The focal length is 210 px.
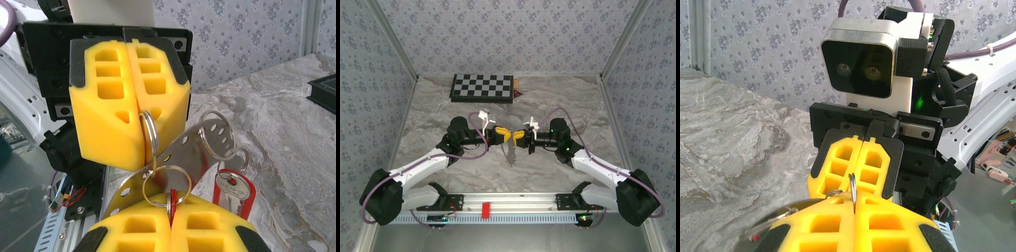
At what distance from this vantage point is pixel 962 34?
58.8 cm

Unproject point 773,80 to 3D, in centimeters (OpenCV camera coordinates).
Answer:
(-27.8, -16.4, 73.6)

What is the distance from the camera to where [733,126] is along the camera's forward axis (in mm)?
499

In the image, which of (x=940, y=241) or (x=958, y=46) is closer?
(x=940, y=241)

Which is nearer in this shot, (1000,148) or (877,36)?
(877,36)

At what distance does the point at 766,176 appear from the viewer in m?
0.407

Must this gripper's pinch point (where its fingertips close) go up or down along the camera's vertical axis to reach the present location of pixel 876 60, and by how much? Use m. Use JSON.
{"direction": "up", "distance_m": 0.072}

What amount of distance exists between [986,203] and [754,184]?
0.603m

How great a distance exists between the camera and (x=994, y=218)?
53.0 cm

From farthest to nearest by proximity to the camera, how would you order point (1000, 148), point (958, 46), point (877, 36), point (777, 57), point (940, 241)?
point (1000, 148)
point (777, 57)
point (958, 46)
point (877, 36)
point (940, 241)

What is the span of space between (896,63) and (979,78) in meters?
0.200

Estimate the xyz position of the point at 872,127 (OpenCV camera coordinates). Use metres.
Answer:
(0.015, 0.000, 0.143)

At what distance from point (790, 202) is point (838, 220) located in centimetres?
34.0

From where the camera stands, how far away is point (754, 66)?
2.371ft

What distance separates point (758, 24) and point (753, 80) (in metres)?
0.194

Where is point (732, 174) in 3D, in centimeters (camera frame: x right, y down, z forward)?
(-22.2, 9.0, 38.3)

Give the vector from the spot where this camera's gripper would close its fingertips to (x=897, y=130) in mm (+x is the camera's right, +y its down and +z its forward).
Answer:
(31, -33, 50)

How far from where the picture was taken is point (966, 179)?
0.647 m

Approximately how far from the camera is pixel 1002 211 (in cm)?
56.4

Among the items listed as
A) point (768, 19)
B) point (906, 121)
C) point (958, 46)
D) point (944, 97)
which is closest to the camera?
point (906, 121)

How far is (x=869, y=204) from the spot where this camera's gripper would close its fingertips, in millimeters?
18

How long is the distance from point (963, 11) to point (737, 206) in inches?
27.92

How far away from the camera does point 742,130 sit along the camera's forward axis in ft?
1.628

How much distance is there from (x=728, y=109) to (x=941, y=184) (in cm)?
54.5

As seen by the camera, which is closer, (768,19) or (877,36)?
(877,36)

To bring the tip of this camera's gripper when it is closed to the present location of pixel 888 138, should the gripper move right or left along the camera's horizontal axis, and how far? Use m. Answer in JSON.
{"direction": "right", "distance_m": 0.023}

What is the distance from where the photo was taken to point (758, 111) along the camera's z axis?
23.03 inches
